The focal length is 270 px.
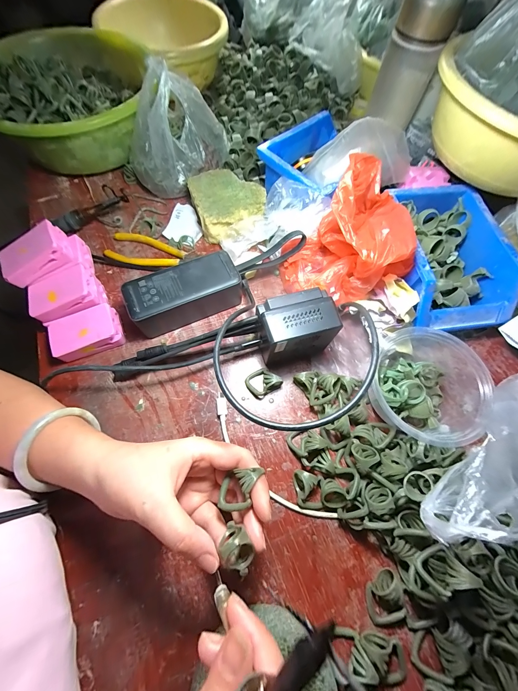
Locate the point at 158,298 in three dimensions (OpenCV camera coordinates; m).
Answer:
(-0.110, -0.052, 0.295)

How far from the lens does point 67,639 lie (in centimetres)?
17.1

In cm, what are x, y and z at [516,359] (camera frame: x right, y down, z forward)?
(32.1, 1.8, 33.5)

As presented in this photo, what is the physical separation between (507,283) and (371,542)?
32.0 centimetres

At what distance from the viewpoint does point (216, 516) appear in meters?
0.220

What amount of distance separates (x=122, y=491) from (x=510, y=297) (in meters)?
0.432

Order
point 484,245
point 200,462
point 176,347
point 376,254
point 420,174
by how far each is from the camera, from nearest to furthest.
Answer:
point 200,462 < point 376,254 < point 176,347 < point 484,245 < point 420,174

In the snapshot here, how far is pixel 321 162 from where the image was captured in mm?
338

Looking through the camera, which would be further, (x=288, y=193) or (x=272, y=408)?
(x=288, y=193)

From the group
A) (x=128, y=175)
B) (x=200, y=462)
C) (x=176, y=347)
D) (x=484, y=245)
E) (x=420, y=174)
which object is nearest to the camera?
(x=200, y=462)

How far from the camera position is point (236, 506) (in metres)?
0.204

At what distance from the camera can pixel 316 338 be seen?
0.904 feet

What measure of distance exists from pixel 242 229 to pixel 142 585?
399 millimetres

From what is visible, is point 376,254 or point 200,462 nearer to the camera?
point 200,462

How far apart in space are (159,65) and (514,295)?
0.500 m

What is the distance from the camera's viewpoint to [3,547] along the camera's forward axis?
0.541ft

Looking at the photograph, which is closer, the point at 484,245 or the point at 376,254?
the point at 376,254

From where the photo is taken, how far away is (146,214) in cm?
40.6

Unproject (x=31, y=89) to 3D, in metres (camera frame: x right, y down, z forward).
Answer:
(-0.290, -0.326, 0.342)

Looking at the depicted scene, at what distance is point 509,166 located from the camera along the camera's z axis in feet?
0.946

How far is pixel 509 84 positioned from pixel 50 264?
0.528 m

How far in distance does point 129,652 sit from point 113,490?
0.506 feet

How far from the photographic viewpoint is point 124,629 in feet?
0.739
